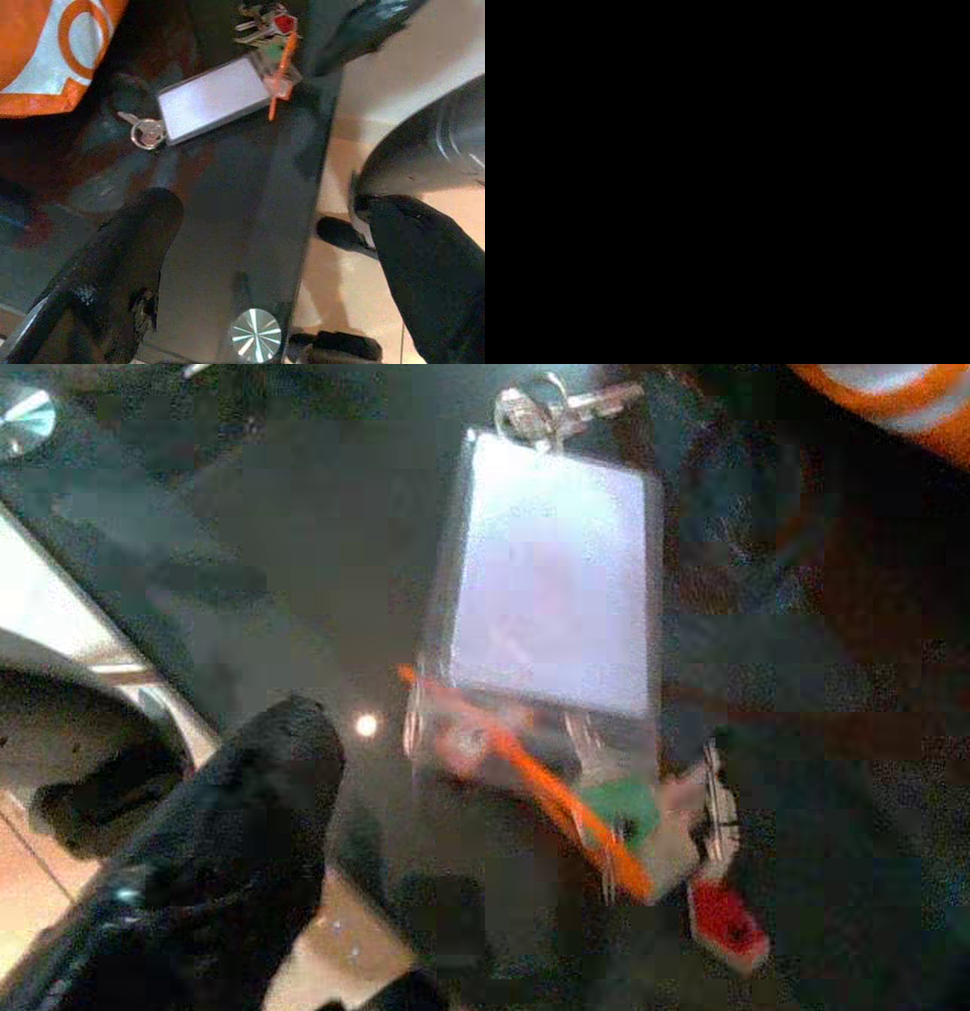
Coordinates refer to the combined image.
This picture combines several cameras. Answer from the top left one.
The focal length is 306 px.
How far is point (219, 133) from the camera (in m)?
0.238
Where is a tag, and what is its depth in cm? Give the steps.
Location: (216, 98)
Opposite edges: (162, 119), (261, 78)
Size in pixels = √((261 - 162)² + (119 - 78)²) = 107 px
Actual size ≈ 8.5 cm
Depth = focal length × actual size / size in pixels = 306 × 8.5 / 107 = 24.3 cm
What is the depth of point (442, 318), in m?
0.064
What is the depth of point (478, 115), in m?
0.222
